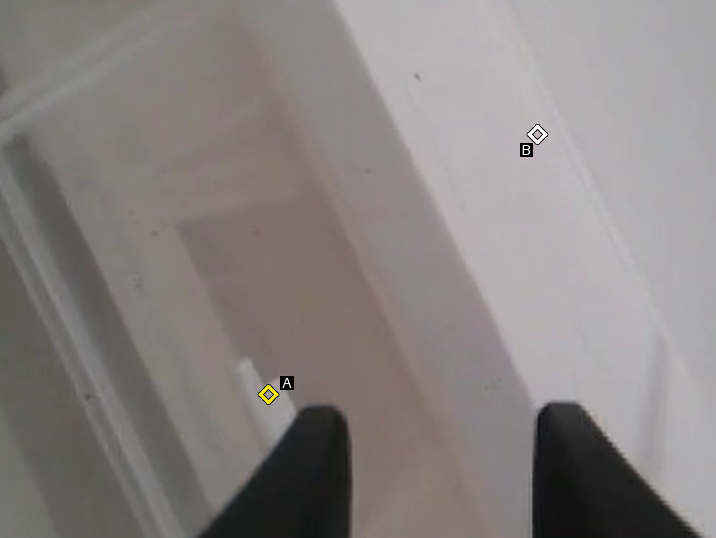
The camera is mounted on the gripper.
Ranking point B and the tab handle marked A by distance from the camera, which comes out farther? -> point B
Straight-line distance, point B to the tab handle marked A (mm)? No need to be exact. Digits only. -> 185
